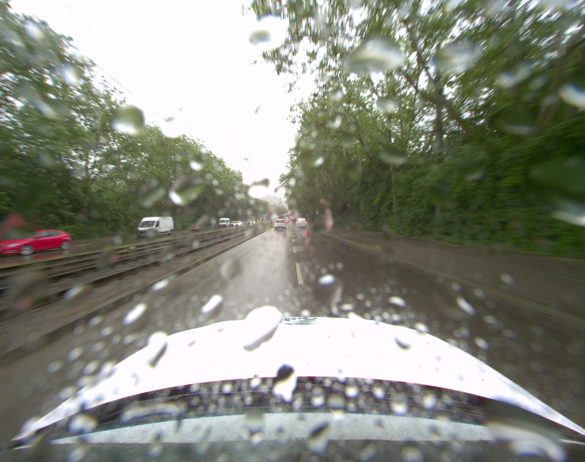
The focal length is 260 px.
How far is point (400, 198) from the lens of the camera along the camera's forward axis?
17932 mm

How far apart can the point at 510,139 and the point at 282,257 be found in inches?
387

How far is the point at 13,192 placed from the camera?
67.7 ft

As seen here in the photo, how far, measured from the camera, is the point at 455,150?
554 inches

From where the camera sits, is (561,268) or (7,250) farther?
(7,250)

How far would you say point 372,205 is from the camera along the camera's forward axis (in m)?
24.0

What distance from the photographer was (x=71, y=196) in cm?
2412

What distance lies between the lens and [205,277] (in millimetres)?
7165

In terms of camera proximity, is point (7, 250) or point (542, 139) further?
point (7, 250)

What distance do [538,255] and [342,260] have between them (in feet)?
19.9

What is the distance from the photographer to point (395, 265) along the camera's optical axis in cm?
880

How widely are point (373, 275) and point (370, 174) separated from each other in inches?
714

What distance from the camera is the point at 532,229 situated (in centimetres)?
867

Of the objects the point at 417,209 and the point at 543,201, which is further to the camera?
the point at 417,209

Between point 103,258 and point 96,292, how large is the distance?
20.3 feet

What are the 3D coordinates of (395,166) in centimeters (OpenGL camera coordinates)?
(850, 525, -2116)

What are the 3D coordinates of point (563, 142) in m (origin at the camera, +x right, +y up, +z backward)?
(7.62, 2.45, -7.16)

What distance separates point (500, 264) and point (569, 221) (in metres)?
2.55

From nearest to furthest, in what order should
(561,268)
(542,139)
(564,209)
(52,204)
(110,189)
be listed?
1. (561,268)
2. (542,139)
3. (564,209)
4. (52,204)
5. (110,189)

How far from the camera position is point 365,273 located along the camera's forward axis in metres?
7.39

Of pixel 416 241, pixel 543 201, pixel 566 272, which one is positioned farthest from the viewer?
pixel 416 241

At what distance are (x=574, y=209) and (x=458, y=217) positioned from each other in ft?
15.6

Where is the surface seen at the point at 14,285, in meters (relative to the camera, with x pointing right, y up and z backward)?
(-6.60, -1.26, -6.24)
